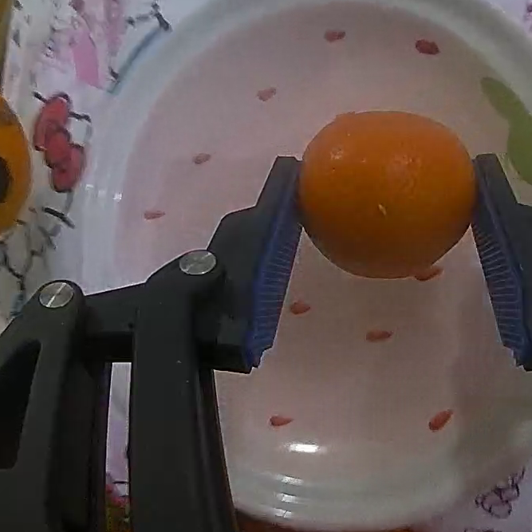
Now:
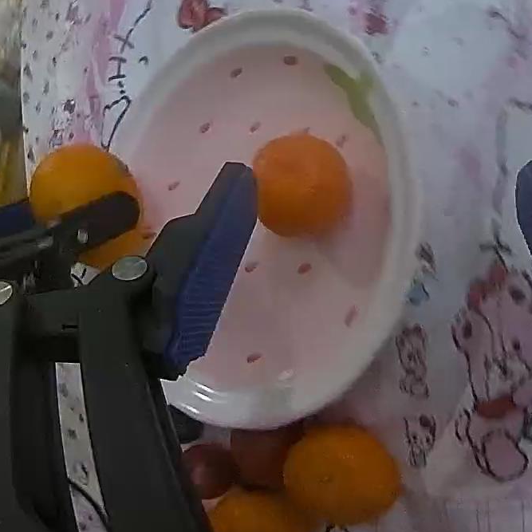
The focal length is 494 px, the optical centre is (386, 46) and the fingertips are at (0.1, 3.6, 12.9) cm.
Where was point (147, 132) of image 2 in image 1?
[183, 76]
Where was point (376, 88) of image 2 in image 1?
out of view
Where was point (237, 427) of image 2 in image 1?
[250, 515]
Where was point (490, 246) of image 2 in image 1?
out of view
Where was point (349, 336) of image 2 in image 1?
[433, 446]
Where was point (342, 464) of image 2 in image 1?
out of view
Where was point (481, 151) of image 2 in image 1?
out of view
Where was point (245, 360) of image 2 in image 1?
[268, 421]
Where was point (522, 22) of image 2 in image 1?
out of view
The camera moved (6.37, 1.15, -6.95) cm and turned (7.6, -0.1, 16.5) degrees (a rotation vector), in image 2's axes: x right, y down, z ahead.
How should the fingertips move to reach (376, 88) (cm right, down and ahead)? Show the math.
In image 1: out of view, so can't triangulate
Estimated depth ≈ 19.1 cm
Right of the camera = (x - centre x) · depth / focal length = (376 - 386) · 19.1 / 494 = -0.4 cm
Down from the camera = (y - centre y) · depth / focal length = (88 - 46) · 19.1 / 494 = 1.6 cm
Offset = (right, down, depth) - fingertips = (-0.4, 1.6, 19.1) - (0.1, 3.6, 12.9) = (-0.5, -2.0, 6.2) cm
If I closed now, would that point be between the fingertips? no
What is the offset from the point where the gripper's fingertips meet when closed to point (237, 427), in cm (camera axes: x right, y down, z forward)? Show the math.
In image 1: (250, 515)
Lens distortion: too large to triangulate
Estimated depth ≈ 14.5 cm
Right of the camera ≈ -5.9 cm
Down from the camera ≈ 15.0 cm
Offset = (right, down, depth) - fingertips = (-5.9, 15.0, 14.5) - (0.1, 3.6, 12.9) = (-6.0, 11.4, 1.6) cm
If I closed now, would that point be between the fingertips? no
